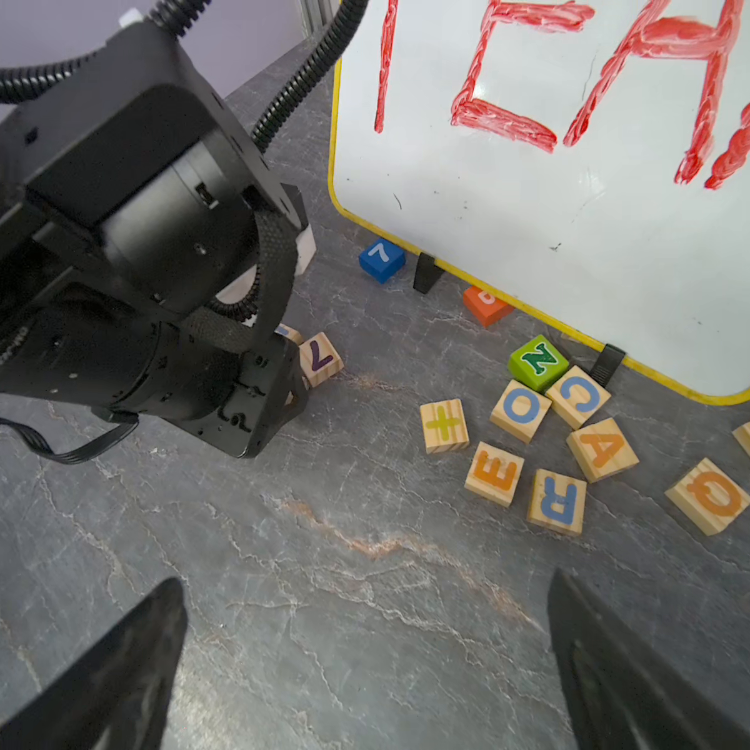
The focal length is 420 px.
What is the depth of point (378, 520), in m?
0.28
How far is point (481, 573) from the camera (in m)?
0.26
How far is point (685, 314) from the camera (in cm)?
25.3
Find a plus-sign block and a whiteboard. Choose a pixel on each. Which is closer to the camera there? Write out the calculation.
Plus-sign block: at (443, 420), depth ≈ 29.2 cm
Whiteboard: at (693, 274), depth ≈ 24.4 cm
Depths: 24.4 < 29.2
Answer: whiteboard
